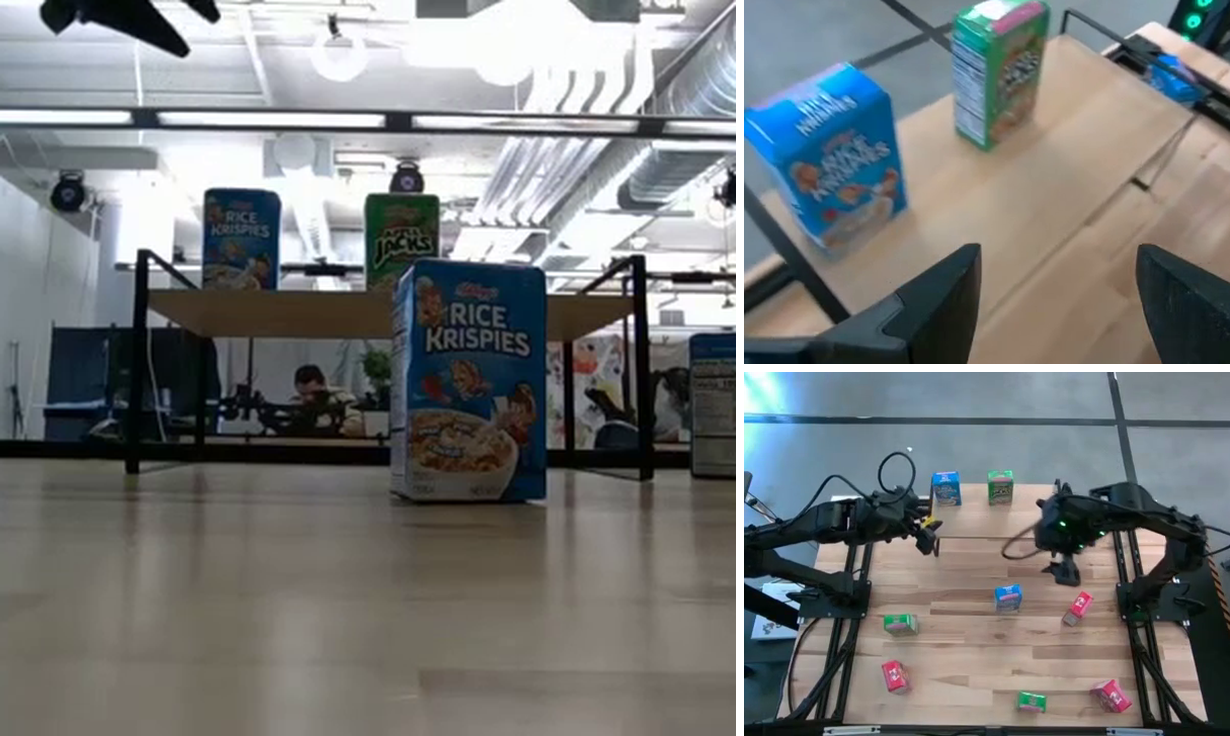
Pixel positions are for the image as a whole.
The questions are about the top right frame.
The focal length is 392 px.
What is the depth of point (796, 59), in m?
1.895
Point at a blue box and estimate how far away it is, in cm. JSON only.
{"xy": [828, 155], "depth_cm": 22.3}
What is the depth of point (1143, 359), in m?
0.424
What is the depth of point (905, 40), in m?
2.082
